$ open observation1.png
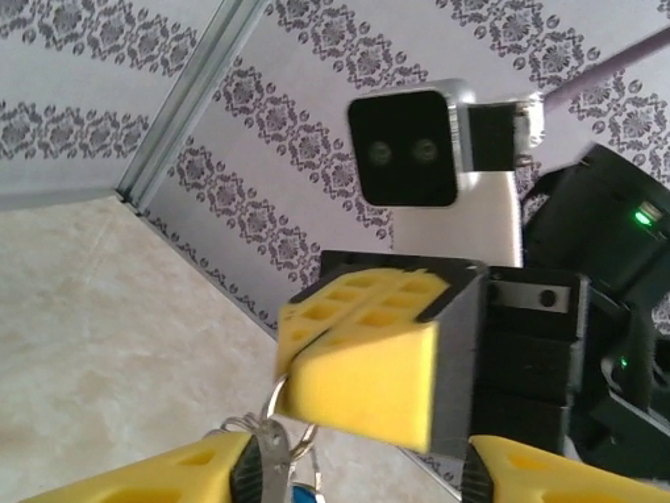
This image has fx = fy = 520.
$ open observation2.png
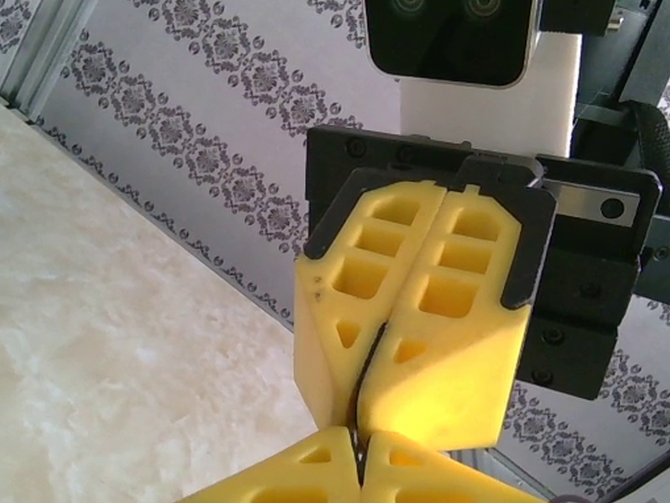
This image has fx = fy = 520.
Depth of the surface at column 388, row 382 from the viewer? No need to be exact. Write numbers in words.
Nine centimetres

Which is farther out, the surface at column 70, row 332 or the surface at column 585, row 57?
The surface at column 70, row 332

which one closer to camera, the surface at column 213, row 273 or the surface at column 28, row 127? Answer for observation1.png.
The surface at column 28, row 127

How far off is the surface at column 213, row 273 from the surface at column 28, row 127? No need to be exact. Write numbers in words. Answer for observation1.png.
Thirty-one centimetres

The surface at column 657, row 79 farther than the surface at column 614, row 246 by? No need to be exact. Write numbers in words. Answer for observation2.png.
Six centimetres

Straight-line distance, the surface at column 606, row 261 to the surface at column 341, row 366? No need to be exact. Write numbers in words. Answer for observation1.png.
Fifteen centimetres

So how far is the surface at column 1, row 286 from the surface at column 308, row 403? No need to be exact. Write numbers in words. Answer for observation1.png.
Forty-five centimetres

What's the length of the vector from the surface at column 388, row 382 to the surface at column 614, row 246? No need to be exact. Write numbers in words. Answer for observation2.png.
Nine centimetres

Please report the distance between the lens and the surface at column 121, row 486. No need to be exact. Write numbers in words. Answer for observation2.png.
Thirty-six centimetres

